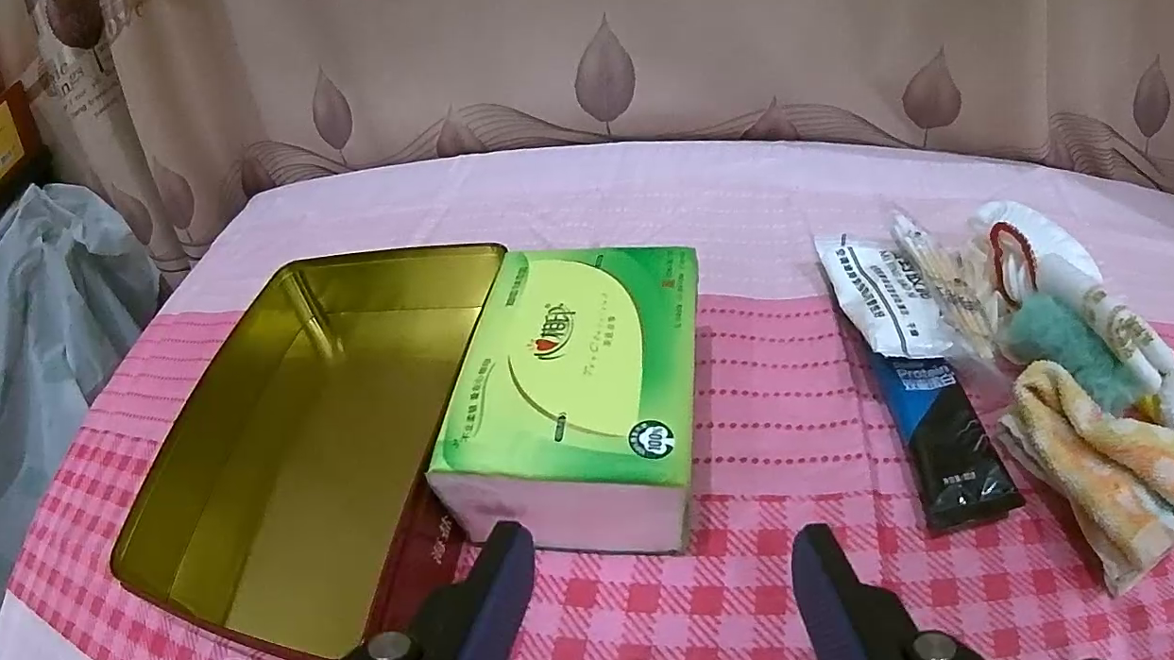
Query: How wide is the green tissue pack located at (568, 417), so I know how far to open the claw? I need it in millimetres. Roughly is fine.
Result: 93
Query: Which is at less depth: the white packet located at (877, 290) or the towel located at (1130, 477)?
Result: towel
Query: So how far is the towel located at (1130, 477) from the green tissue pack located at (568, 417)? I need it in millimetres. Roughly is fine.
Result: 249
